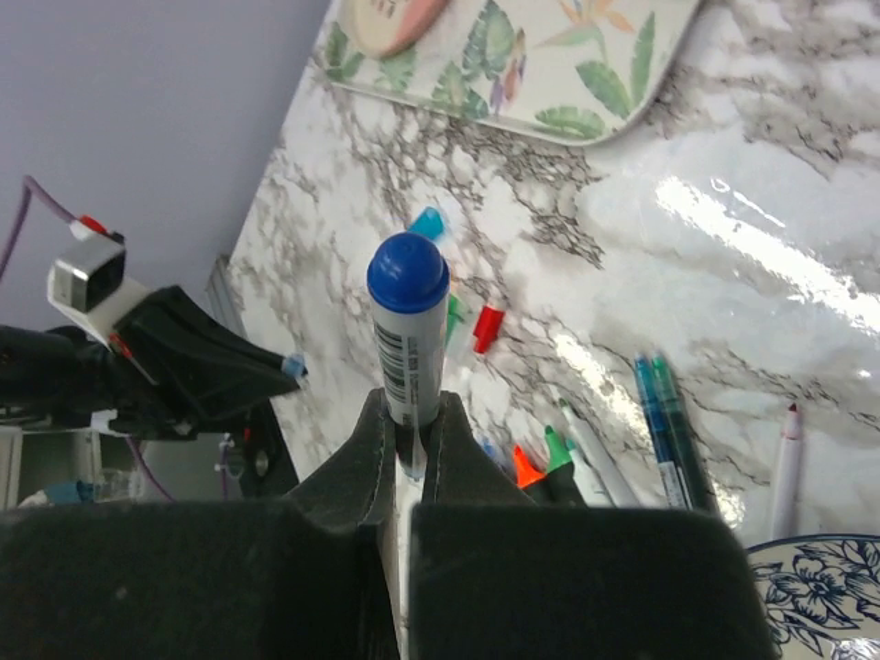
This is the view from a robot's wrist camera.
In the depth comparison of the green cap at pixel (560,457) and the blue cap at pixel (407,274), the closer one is the blue cap.
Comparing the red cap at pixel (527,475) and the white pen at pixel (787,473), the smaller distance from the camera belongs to the white pen.
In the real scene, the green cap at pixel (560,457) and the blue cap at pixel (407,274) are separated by 258 mm, point to point.
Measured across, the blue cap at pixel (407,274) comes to 13 mm.
